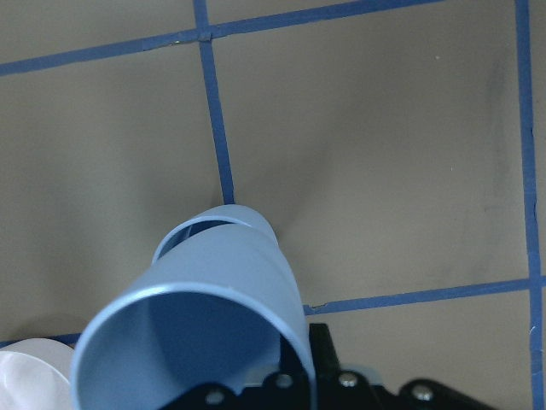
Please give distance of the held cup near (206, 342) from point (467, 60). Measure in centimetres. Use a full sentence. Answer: The distance of the held cup near (206, 342) from point (467, 60) is about 27.7 cm.
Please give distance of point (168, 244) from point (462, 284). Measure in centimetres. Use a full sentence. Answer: The distance of point (168, 244) from point (462, 284) is about 24.3 cm.
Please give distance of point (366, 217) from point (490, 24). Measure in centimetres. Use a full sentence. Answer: The distance of point (366, 217) from point (490, 24) is about 17.4 cm.
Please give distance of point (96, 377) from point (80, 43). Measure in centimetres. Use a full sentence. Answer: The distance of point (96, 377) from point (80, 43) is about 27.5 cm.
